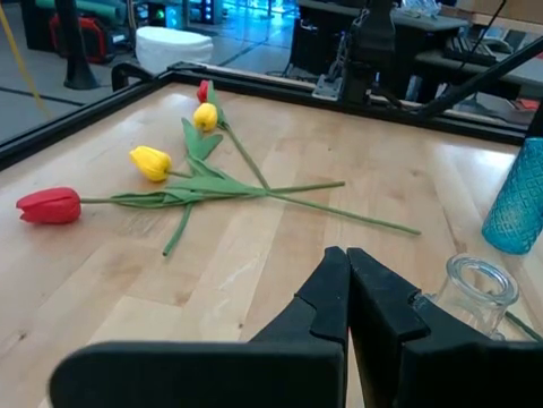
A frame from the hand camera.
If this shot were displayed mirrored, like a selfie preview, is the yellow tulip @ [153, 160] on the left or right of the red tulip @ [50, 205]? left
Suppose the robot spins its wrist half a turn around the camera's viewing axis. Would the red tulip @ [50, 205] then appear left or right of the yellow tulip @ [153, 160]? right
